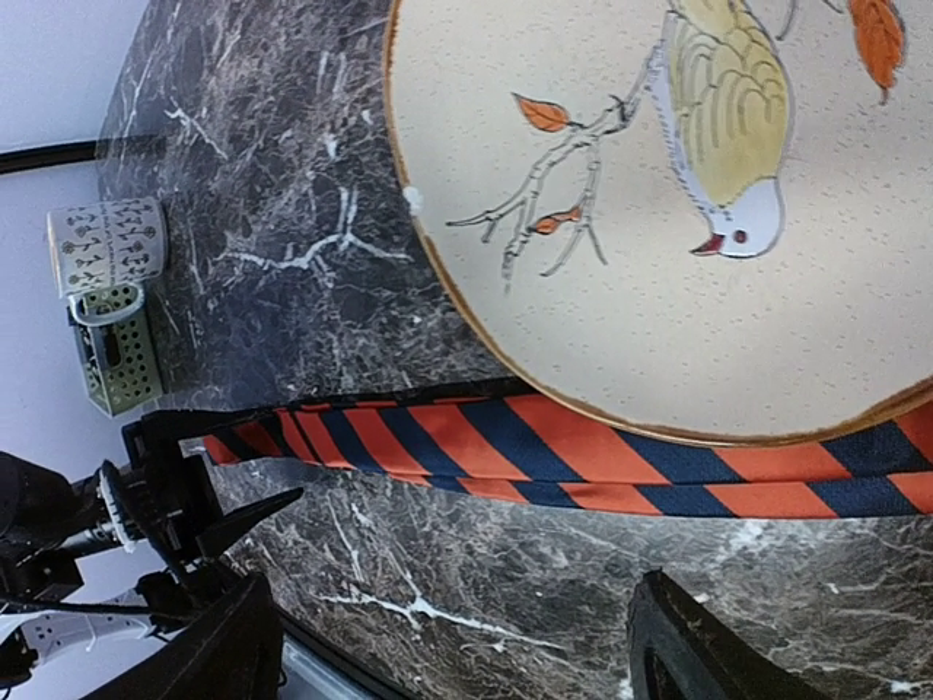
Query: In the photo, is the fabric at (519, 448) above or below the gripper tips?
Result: Above
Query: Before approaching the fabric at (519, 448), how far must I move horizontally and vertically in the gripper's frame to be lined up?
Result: 2.4 centimetres to the right, 2.1 centimetres down
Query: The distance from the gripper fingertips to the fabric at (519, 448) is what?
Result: About 8.9 centimetres
